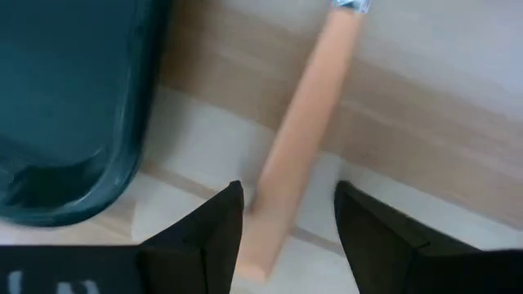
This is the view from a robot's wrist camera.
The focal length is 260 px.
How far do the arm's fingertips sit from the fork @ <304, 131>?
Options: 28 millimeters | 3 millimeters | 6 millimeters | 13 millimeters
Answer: 28 millimeters
